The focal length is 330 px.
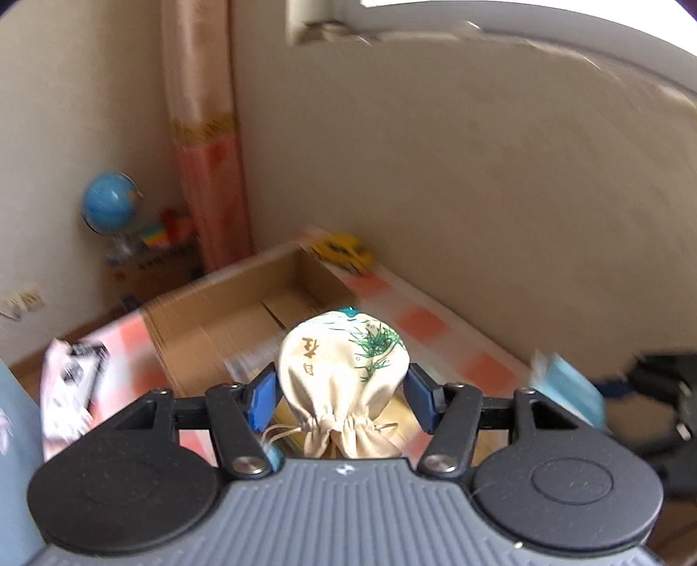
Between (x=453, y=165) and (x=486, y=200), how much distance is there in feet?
0.191

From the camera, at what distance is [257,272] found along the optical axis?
41.1 centimetres

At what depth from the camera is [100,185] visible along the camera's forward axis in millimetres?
739

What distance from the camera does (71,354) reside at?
0.329 m

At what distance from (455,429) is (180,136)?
89.8 cm

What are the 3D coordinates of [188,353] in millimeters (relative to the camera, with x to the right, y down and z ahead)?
(-188, 74, 358)

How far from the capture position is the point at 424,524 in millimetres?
44

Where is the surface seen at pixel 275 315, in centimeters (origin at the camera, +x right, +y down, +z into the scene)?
(-8.9, 2.9, 41.7)

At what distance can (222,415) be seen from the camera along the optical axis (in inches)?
3.13

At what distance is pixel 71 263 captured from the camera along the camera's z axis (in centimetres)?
88.0

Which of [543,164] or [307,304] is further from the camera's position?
[307,304]

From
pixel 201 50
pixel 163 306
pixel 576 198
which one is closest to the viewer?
pixel 576 198

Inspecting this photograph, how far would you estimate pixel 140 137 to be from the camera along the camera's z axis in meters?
0.875

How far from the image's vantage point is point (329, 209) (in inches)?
23.21

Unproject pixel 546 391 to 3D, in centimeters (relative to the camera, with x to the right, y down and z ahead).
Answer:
(14.2, 6.9, 18.8)

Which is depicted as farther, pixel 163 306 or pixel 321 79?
pixel 321 79

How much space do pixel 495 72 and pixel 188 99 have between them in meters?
0.678

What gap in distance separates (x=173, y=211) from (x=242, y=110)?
21.88 inches

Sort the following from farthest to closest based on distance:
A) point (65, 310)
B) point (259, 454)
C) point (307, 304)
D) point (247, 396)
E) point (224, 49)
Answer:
point (65, 310) → point (224, 49) → point (307, 304) → point (247, 396) → point (259, 454)

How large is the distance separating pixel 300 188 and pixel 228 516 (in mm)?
647

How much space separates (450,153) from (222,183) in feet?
2.134

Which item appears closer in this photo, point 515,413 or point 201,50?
point 515,413

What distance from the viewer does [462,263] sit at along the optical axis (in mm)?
401
